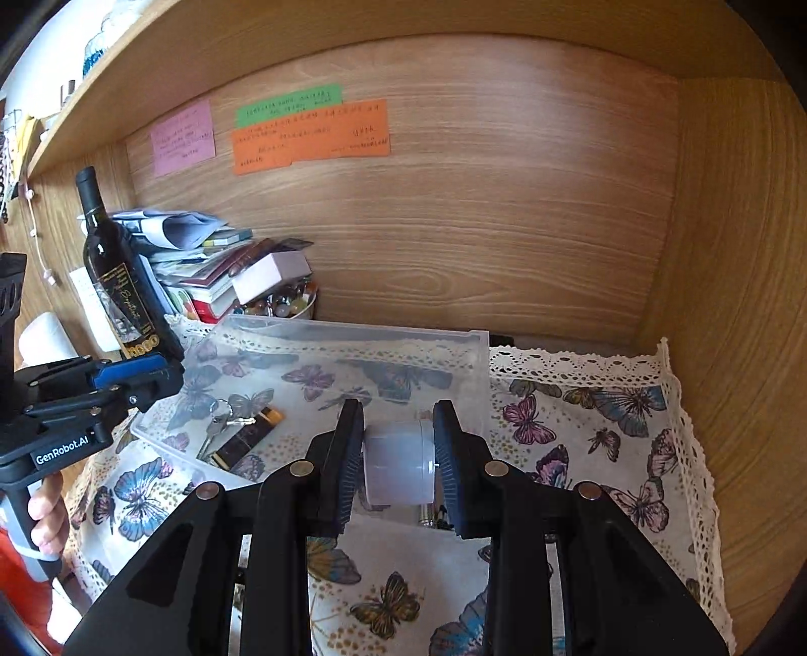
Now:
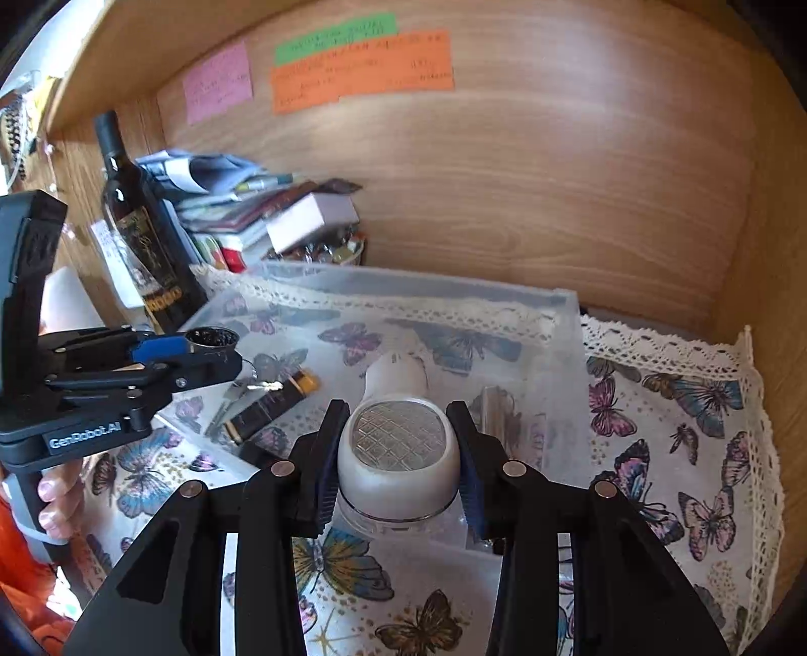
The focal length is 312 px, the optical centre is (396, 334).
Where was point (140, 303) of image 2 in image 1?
[117, 347]
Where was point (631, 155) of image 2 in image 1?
[548, 201]
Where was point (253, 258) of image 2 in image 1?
[221, 308]
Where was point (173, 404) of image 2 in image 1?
[158, 438]
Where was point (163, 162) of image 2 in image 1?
[139, 220]
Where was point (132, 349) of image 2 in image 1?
moved
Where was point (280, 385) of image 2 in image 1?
[253, 419]
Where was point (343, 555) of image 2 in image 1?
[318, 551]
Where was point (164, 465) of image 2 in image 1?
[159, 493]
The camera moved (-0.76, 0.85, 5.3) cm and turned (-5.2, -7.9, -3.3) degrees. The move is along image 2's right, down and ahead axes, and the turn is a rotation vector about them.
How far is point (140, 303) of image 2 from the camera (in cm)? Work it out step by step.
Same point in image 1: (117, 347)
Lens distortion: too large to triangulate
Depth by eye ≈ 35.8 cm
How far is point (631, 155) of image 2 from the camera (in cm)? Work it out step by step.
Same point in image 1: (548, 201)
Lens distortion: too large to triangulate
Depth by eye ≈ 18.0 cm
